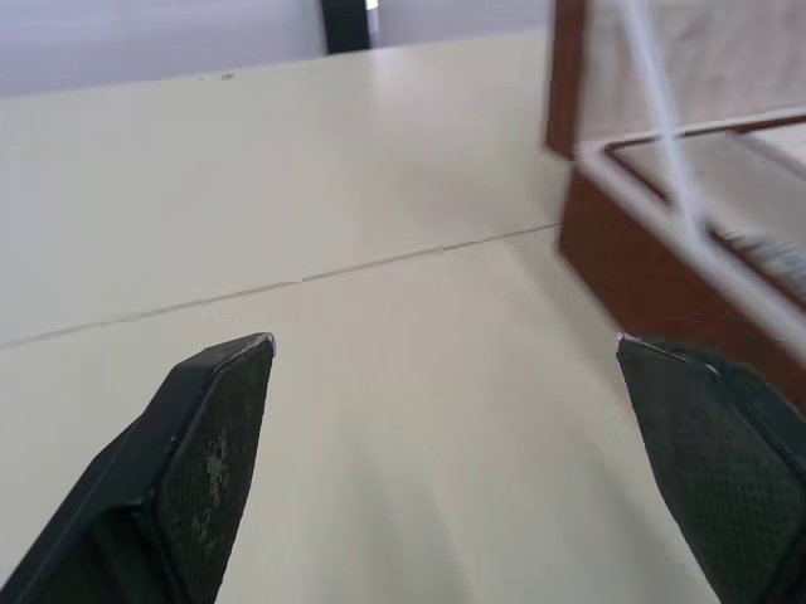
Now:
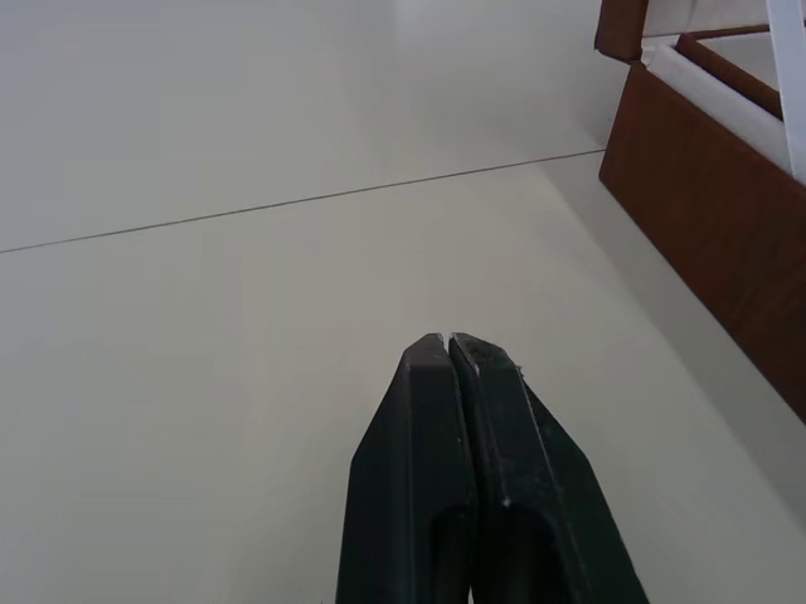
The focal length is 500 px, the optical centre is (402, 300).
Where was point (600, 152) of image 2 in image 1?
[553, 227]
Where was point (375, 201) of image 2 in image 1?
[372, 277]
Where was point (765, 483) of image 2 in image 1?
hidden
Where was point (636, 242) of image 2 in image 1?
[584, 304]
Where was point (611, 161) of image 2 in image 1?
[562, 237]
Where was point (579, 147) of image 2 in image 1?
[539, 223]
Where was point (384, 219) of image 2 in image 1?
[380, 292]
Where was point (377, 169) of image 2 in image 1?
[371, 248]
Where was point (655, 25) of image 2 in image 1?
[587, 135]
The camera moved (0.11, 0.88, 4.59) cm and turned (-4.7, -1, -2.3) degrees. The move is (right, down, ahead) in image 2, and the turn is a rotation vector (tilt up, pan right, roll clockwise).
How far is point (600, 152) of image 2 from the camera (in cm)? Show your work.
Match in image 1: (553, 227)
Lens distortion: small
Without the rotation = (553, 227) rotated by (4.7, 1, 2.3) degrees = (569, 190)
Disparity in y = 190 - 152 = 38 px
Pixels from centre = 190 - 300 = -110 px
Depth = (focal length * move down - pixels from centre * move ahead) / disparity = (500 * 0.88 - (-110) * 4.59) / 38 = (440 - (-504.9)) / 38 = 944.9 / 38 = 24.9 cm
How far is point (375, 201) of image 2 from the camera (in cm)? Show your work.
Match in image 1: (372, 277)
Lens distortion: small
Without the rotation = (372, 277) rotated by (4.7, 1, 2.3) degrees = (382, 235)
Disparity in y = 235 - 201 = 34 px
Pixels from centre = 235 - 300 = -65 px
Depth = (focal length * move down - pixels from centre * move ahead) / disparity = (500 * 0.88 - (-65) * 4.59) / 34 = (440 - (-298.35)) / 34 = 738.35 / 34 = 21.7 cm
